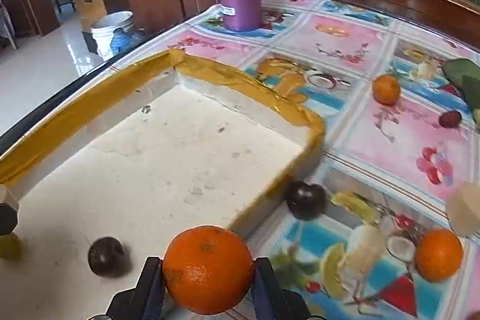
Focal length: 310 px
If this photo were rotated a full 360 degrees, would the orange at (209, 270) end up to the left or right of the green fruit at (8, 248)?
Right.
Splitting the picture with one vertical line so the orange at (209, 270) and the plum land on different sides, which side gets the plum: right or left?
Left.
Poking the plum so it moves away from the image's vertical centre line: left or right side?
Right.
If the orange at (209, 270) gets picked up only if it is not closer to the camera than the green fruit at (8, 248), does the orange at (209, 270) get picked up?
No.
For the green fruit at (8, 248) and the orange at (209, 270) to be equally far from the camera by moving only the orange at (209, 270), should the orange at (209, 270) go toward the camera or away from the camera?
Away from the camera.
